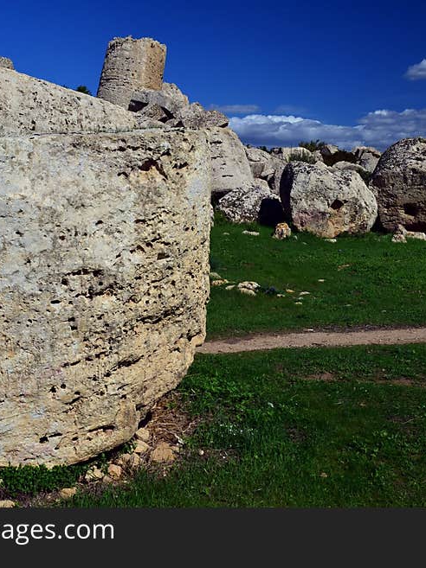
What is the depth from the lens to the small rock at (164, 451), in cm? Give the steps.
Edge pixels: (150, 455), (175, 455)
True size across the line of sight ≈ 25.0 cm
Size in the image = 175 − 150 = 25 px
Focal length ≈ 610 px
Distance from the camera = focal length × true size / size in the image = 610 × 25.0 / 25 = 610.0 cm
